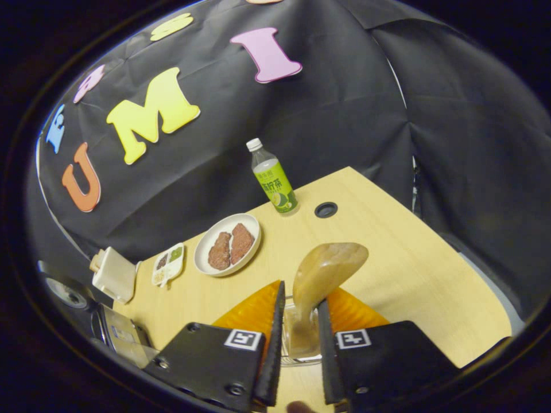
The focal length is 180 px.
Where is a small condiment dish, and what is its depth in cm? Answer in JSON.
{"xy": [167, 262], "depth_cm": 46.2}
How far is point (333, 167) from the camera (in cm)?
66.3
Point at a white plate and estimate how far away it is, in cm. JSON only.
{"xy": [201, 252], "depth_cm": 43.3}
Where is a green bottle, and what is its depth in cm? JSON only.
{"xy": [272, 180], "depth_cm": 38.3}
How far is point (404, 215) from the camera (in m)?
0.305
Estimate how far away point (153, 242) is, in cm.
61.7
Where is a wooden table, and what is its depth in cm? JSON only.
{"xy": [413, 275], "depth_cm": 21.3}
